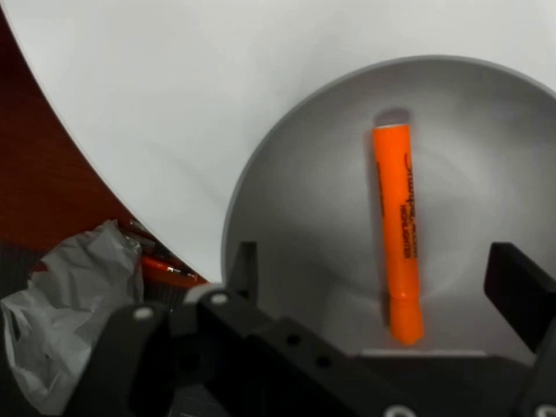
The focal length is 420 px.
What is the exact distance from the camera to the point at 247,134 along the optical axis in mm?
232

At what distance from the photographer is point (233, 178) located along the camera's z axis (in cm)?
23.8

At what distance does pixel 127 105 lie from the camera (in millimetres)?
231

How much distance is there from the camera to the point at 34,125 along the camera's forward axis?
100.3 centimetres

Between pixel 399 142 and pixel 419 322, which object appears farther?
pixel 419 322

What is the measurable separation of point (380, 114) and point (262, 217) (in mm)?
77

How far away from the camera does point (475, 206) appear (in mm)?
230

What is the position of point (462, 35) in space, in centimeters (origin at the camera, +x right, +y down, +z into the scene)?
(9.5, -8.9, 21.6)

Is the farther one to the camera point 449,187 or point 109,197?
point 109,197

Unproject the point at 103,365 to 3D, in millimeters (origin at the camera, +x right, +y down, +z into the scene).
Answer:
(-37, 33, 91)

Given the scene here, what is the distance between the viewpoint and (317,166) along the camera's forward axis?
8.72 inches

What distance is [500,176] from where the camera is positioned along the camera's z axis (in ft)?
0.711

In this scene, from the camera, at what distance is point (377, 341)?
0.225 metres

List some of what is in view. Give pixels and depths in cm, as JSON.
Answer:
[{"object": "grey bowl", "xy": [543, 186], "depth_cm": 19.9}, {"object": "marker", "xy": [399, 226], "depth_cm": 19.9}]

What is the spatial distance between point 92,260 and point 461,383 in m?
0.946

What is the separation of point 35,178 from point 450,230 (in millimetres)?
1049

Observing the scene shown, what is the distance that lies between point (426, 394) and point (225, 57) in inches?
7.54

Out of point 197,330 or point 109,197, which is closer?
point 197,330
